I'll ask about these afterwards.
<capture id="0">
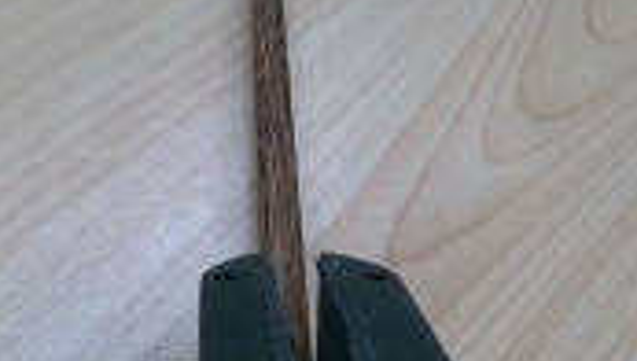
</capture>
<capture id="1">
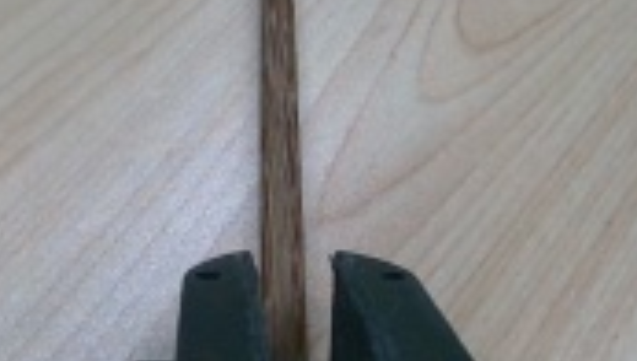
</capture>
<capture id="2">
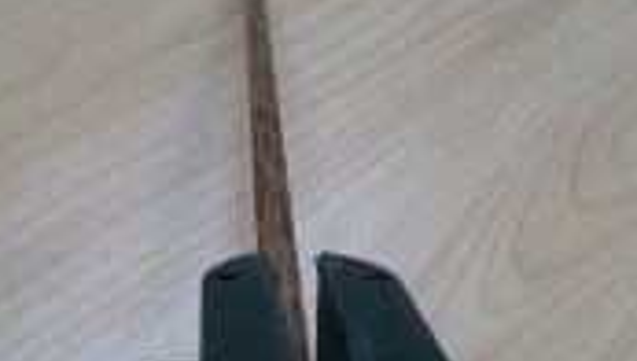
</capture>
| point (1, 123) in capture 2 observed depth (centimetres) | 19.7 |
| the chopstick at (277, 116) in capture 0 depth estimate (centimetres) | 15.2 |
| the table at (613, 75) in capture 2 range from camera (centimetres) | 24.7 |
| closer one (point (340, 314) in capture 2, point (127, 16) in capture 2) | point (340, 314) in capture 2 |
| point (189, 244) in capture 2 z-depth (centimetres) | 17.8 |
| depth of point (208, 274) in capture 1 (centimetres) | 9.5 |
